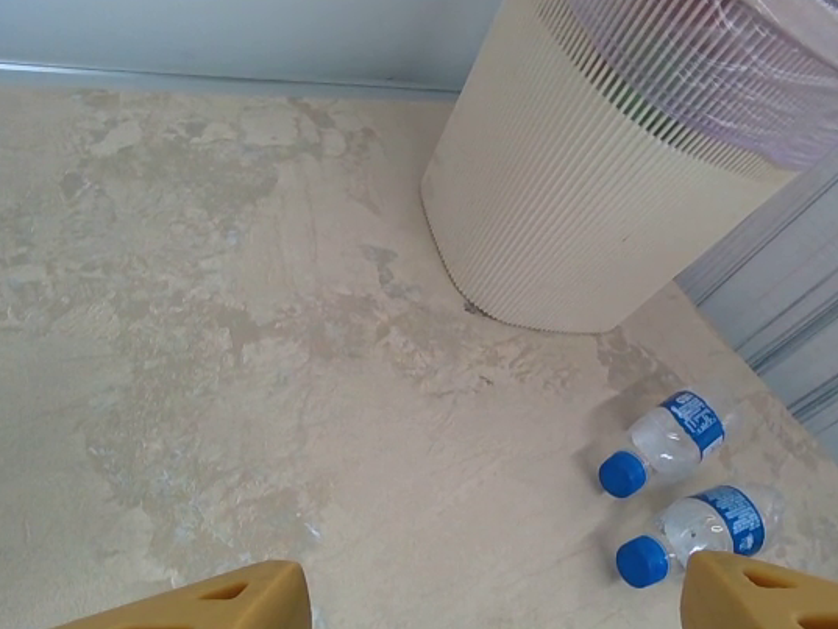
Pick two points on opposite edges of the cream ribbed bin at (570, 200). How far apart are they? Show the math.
Physical span: about 21.7 cm
Edges: (459, 102), (677, 273)
Span in pixels = sqrt((677 - 459)^2 + (273 - 102)^2) = 277 px
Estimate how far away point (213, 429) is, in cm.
33.3
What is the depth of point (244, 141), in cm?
48.8
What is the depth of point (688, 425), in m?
0.470
